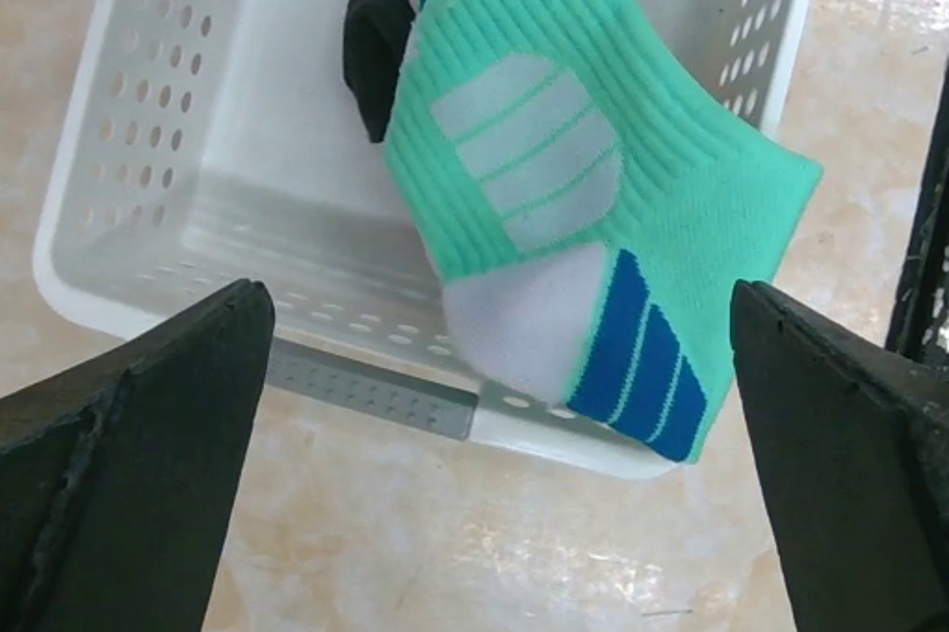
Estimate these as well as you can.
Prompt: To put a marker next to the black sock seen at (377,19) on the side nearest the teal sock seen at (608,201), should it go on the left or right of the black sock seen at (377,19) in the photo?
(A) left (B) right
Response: B

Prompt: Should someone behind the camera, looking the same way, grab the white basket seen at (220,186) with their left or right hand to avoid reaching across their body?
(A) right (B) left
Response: B

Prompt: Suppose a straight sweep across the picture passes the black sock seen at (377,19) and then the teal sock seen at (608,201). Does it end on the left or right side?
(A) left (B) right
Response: B

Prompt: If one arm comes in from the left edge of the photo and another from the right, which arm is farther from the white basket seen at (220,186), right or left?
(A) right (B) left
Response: A

